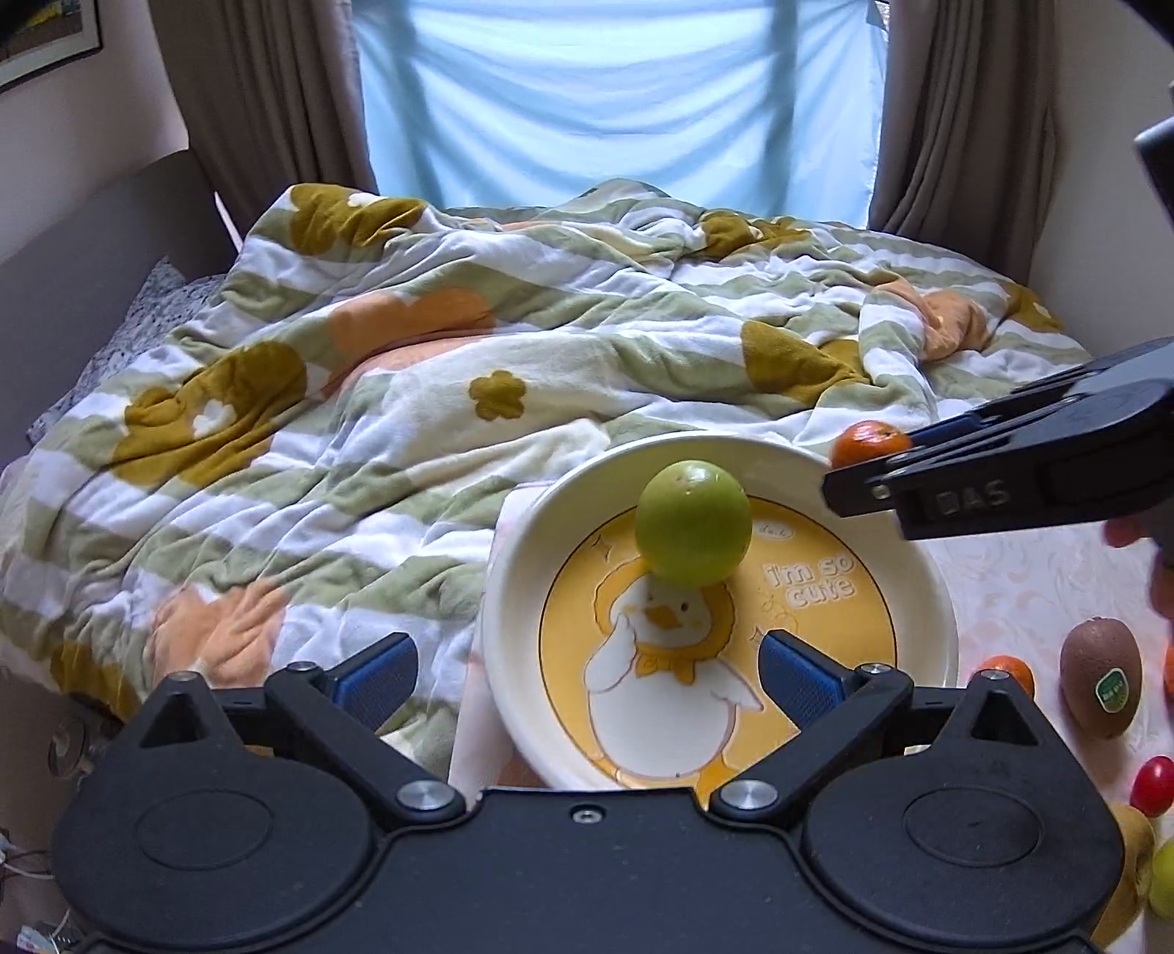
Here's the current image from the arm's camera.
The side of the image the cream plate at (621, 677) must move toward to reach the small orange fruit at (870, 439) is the right.
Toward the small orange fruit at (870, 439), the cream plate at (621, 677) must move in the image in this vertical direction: up.
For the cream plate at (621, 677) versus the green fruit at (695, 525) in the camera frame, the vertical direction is down.
